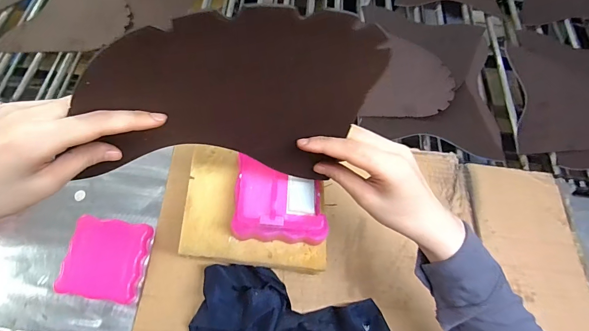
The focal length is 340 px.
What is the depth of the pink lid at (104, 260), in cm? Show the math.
Opposite edges: (65, 254), (145, 267)
Real size ≈ 11.6 cm
Size in pixels = √((145 − 65)² + (267 − 254)²) = 81 px
Depth = focal length × real size / size in pixels = 340 × 11.6 / 81 = 48.7 cm
